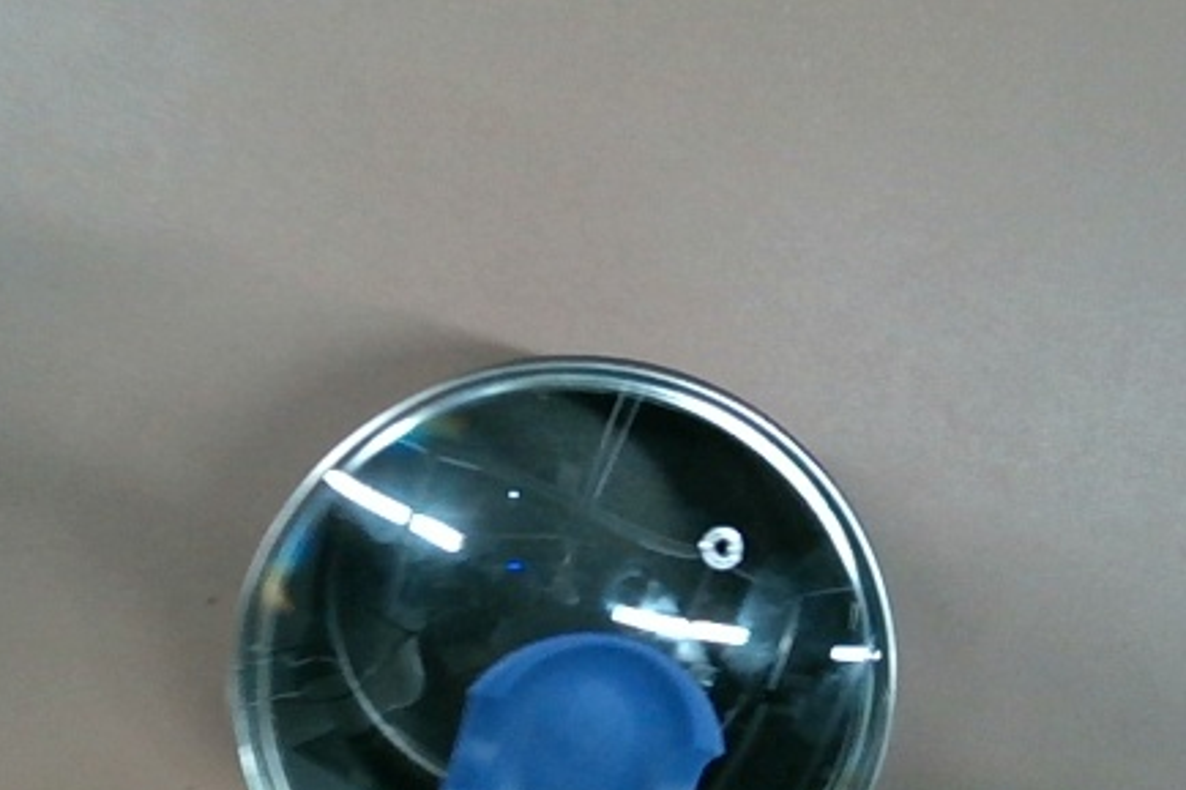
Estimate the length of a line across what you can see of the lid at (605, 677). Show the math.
True size ≈ 17.6 cm
Edge pixels: (243, 642), (890, 706)
Size in pixels = sqrt((890 - 243)^2 + (706 - 642)^2) = 650 px
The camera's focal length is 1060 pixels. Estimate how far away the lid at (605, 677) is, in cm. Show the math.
Distance from the camera = focal length * true size / size in pixels = 1060 * 17.6 / 650 = 28.7 cm
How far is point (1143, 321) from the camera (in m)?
0.354
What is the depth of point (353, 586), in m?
0.296
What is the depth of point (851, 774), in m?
0.300
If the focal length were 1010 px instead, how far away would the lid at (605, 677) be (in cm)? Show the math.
Distance from the camera = focal length * true size / size in pixels = 1010 * 17.6 / 650 = 27.3 cm
